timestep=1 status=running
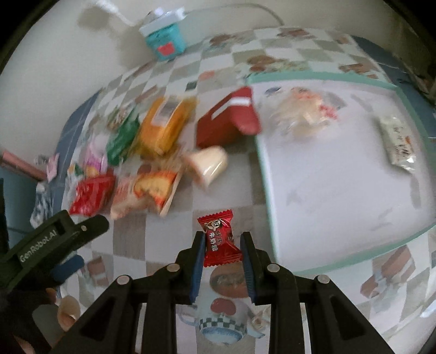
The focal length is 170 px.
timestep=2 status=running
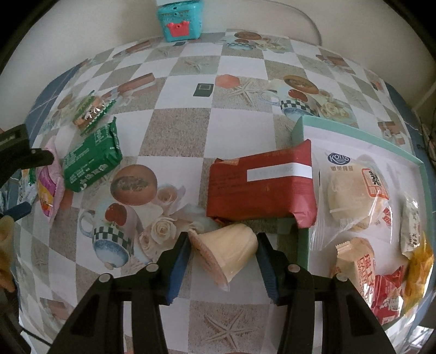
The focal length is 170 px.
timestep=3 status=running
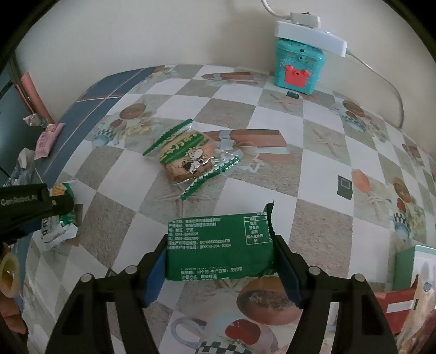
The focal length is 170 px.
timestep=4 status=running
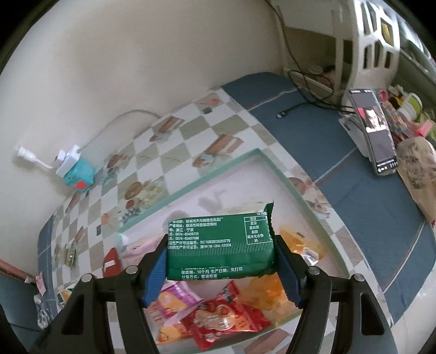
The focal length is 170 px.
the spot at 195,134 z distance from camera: 35 centimetres
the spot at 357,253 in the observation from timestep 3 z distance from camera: 11 centimetres
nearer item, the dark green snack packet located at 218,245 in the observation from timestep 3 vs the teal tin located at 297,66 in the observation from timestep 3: the dark green snack packet
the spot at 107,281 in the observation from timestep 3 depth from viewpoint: 6 centimetres
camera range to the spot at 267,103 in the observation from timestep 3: 20 centimetres
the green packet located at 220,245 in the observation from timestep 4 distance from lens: 10 centimetres
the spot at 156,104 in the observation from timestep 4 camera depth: 40 centimetres
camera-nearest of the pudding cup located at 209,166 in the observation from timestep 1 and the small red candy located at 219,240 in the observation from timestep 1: the small red candy
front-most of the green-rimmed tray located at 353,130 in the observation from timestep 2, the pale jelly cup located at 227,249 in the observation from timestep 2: the pale jelly cup
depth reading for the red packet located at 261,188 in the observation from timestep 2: 10 centimetres
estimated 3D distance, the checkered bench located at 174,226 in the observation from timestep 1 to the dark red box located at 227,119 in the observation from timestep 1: 12 centimetres
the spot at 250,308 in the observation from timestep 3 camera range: 10 centimetres
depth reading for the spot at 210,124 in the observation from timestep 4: 35 centimetres
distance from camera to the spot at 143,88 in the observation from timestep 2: 17 centimetres
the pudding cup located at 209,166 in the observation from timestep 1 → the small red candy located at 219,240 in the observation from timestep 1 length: 7 centimetres
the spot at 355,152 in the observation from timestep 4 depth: 23 centimetres
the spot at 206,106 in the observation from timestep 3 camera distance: 20 centimetres
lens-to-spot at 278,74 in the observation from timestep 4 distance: 43 centimetres
